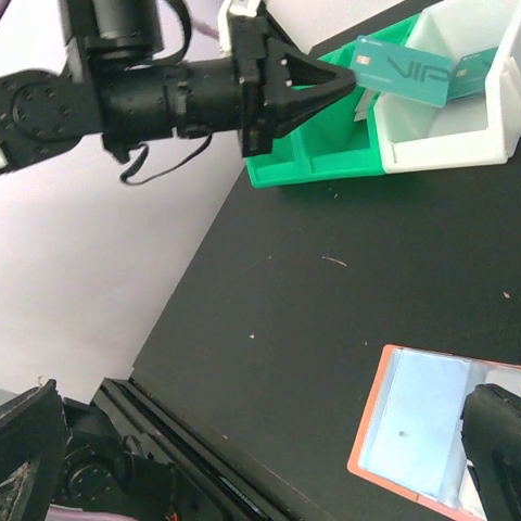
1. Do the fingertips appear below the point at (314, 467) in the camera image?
No
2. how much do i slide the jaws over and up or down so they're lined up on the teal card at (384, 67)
Right 0.104 metres, then up 0.063 metres
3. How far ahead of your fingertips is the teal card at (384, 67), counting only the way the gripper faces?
Roughly 0.322 metres
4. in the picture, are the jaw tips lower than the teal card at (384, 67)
Yes
